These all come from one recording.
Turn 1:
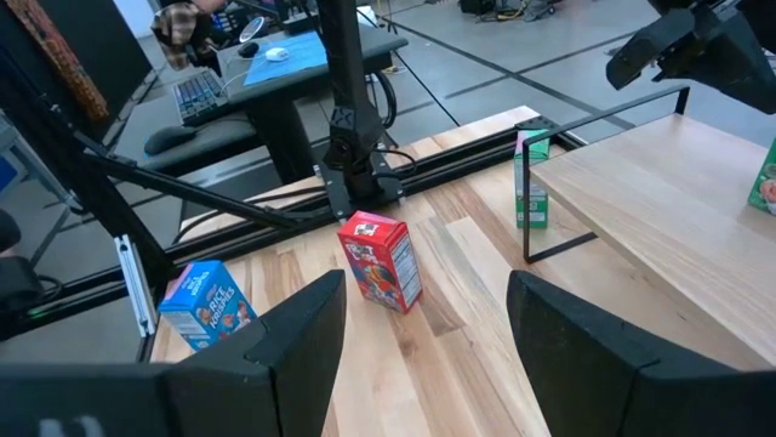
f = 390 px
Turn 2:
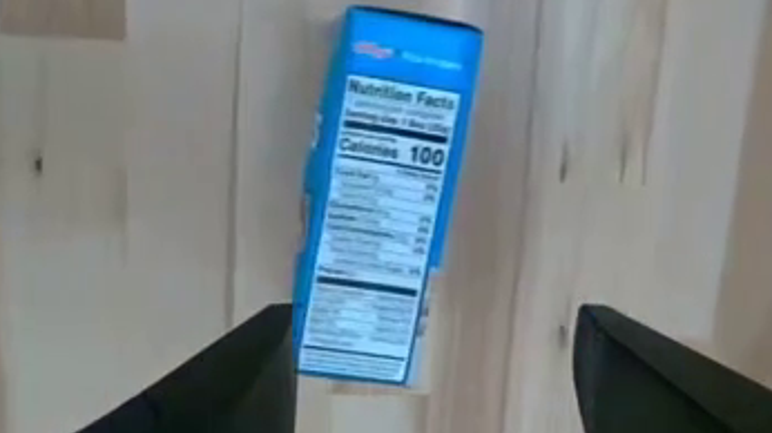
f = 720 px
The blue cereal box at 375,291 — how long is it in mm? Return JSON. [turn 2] {"estimate_mm": 123}
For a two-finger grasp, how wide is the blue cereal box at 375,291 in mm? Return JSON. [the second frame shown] {"estimate_mm": 48}
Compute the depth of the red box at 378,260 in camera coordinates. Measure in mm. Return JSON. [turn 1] {"estimate_mm": 456}
